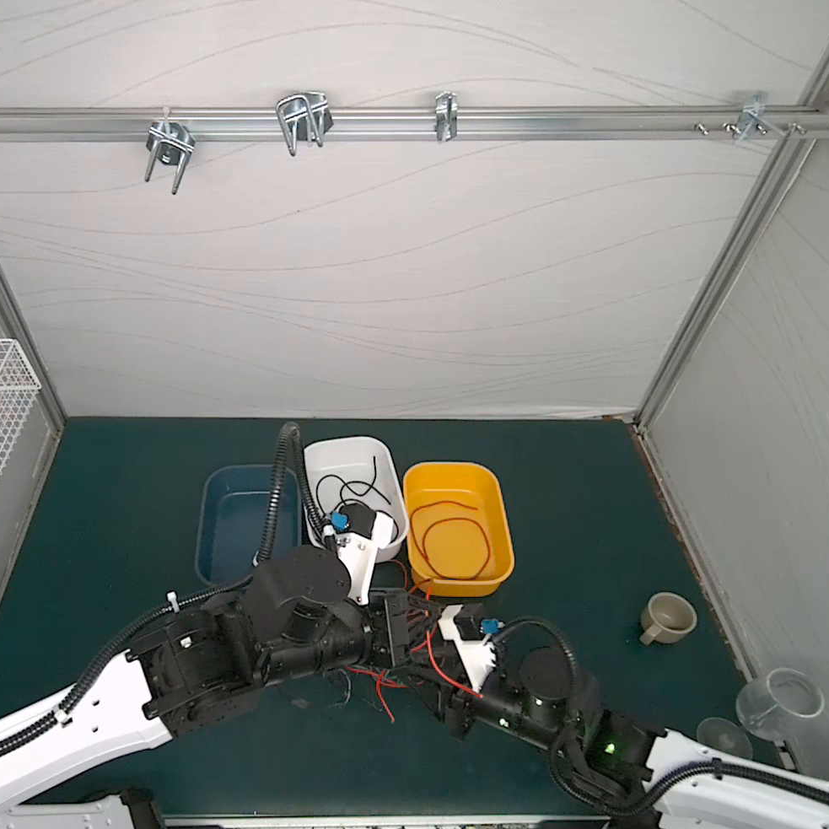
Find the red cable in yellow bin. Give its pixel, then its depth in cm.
(422, 541), 105.0 cm
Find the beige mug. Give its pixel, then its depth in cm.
(666, 617), 95.5 cm
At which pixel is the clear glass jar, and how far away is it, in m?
(761, 711), 0.722 m
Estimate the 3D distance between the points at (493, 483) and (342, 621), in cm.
66.8
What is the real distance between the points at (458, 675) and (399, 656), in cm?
19.7
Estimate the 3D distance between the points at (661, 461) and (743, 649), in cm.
39.9
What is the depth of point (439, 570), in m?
1.006
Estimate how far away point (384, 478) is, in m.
1.124
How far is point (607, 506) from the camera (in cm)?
111.4
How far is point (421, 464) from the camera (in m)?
1.069
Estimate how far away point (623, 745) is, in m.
0.610
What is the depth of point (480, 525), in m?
1.069
